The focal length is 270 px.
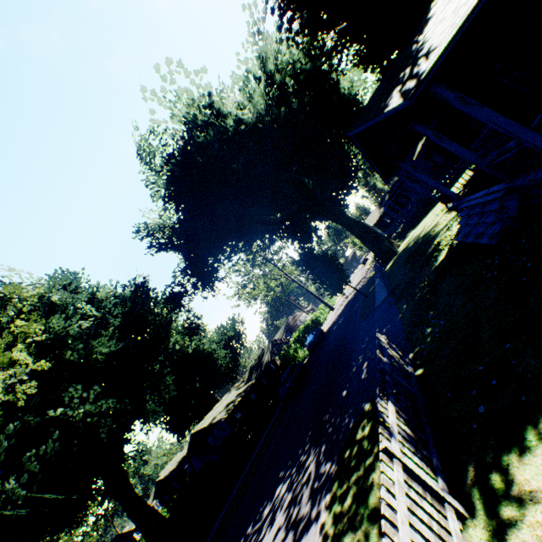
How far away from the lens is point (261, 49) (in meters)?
18.0

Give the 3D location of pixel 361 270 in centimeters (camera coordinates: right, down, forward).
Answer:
(2190, -10, 6581)

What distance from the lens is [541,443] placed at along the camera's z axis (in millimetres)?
3443

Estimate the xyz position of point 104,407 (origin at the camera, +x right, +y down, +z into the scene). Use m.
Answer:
(-12.45, 10.24, 20.28)

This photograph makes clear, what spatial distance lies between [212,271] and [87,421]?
16843mm

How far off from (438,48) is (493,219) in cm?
545

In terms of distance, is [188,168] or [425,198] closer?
[188,168]

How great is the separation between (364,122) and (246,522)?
16.2 metres

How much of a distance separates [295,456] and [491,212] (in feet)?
39.6

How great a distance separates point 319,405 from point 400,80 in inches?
543

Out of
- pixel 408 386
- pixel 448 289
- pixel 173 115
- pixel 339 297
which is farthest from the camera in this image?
pixel 339 297

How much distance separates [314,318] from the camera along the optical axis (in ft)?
173

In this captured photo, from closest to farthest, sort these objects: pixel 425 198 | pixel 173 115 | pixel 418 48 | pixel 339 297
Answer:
pixel 418 48 → pixel 173 115 → pixel 425 198 → pixel 339 297

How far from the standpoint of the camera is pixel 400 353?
8.03 metres

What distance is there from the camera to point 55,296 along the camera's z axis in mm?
24797

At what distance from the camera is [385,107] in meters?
7.53

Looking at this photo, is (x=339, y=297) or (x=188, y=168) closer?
(x=188, y=168)

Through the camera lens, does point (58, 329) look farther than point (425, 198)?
No

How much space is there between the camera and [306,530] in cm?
683

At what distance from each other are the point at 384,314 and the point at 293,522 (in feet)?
34.1

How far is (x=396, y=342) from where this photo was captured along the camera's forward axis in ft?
34.1

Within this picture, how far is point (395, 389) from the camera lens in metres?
5.80

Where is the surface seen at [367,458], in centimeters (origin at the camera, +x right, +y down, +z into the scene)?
(230, 446, 644)
